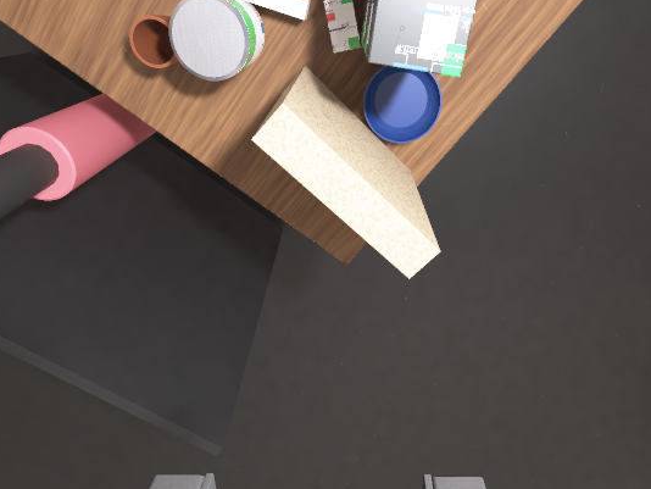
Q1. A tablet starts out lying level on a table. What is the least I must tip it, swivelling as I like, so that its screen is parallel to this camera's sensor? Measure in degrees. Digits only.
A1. 25

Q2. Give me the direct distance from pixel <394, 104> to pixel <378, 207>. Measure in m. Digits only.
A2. 0.24

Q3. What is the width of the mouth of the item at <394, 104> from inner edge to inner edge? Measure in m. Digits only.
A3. 0.09

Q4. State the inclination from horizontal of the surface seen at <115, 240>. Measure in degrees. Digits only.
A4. 90

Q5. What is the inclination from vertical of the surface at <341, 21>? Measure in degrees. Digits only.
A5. 90

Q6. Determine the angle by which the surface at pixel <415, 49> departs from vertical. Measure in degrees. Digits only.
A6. 90

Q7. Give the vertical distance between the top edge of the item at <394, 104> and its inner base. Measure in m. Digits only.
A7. 0.02

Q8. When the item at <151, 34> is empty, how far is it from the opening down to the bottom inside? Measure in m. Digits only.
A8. 0.06

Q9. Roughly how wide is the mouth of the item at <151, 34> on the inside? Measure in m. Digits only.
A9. 0.04

